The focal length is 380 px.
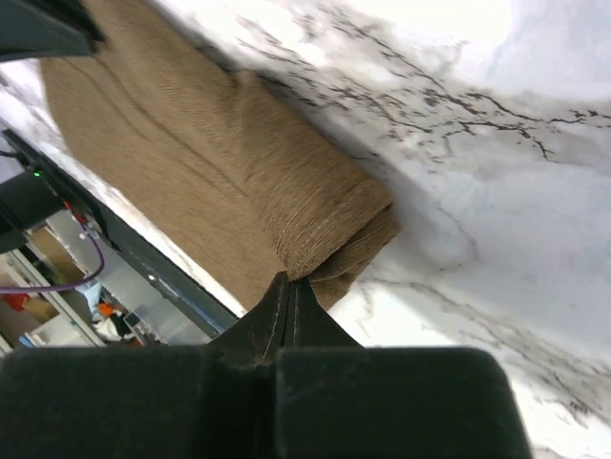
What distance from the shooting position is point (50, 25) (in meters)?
0.156

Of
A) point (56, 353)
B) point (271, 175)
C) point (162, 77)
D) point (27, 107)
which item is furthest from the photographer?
point (27, 107)

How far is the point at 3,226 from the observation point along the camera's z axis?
1.424 ft

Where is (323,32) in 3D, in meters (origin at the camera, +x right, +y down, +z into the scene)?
(0.004, -0.056, 0.106)

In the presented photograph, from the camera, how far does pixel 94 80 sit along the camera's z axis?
0.700 feet

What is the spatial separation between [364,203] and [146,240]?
0.337 metres

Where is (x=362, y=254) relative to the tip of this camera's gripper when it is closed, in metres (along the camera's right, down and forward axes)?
(0.024, -0.012, -0.028)

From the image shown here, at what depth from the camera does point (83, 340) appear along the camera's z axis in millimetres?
2038

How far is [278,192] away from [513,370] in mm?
114

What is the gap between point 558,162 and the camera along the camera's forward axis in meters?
0.087

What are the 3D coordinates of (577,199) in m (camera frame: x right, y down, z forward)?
(0.065, -0.008, 0.090)

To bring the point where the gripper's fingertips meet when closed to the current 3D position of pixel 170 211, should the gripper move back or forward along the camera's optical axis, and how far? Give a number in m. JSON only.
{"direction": "forward", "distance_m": 0.094}

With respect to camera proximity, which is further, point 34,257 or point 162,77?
point 34,257

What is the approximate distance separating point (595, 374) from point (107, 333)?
236.4 centimetres

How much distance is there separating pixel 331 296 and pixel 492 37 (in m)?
0.098

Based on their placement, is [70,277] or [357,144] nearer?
[357,144]

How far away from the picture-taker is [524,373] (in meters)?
0.141

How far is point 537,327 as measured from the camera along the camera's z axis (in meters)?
0.123

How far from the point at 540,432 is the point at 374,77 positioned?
6.35 inches

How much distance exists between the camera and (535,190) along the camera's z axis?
95 mm

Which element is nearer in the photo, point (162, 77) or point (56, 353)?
point (56, 353)

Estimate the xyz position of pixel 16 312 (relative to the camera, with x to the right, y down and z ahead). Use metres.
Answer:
(-1.748, 0.483, 2.221)

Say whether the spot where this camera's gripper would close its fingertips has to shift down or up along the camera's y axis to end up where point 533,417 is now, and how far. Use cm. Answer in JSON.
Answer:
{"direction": "down", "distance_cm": 5.8}

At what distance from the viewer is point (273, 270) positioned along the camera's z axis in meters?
0.197

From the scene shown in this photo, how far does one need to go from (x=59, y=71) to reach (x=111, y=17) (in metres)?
0.120

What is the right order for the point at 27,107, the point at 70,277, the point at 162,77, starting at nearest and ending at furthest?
the point at 162,77 → the point at 27,107 → the point at 70,277

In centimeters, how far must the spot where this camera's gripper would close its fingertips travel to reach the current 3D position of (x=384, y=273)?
4.0
